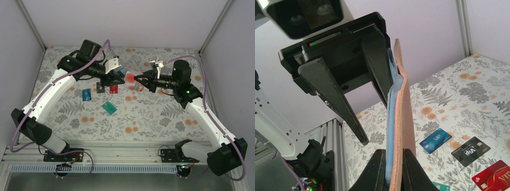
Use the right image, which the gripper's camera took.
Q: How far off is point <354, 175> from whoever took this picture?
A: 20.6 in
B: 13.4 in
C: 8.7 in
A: A: 20.6 in
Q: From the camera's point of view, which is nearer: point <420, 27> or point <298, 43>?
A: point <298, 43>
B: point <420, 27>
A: A: point <298, 43>
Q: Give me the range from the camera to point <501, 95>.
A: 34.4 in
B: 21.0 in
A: B: 21.0 in
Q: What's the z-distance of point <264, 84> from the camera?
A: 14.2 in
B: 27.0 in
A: B: 27.0 in
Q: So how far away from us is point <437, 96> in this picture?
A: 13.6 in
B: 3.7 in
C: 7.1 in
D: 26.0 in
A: D: 26.0 in
